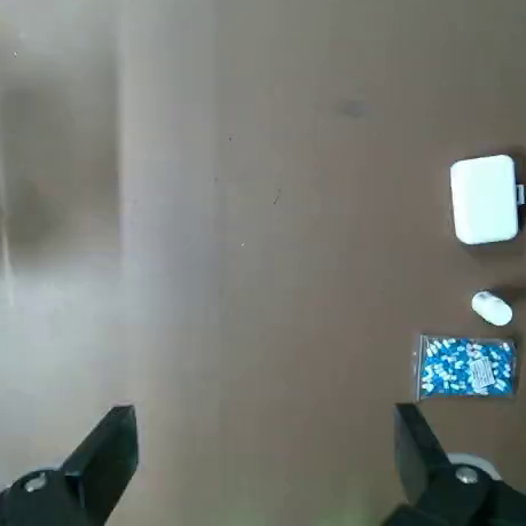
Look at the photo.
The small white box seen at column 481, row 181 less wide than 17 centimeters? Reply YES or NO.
YES
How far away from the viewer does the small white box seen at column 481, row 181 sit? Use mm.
558
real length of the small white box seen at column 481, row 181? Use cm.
10.9
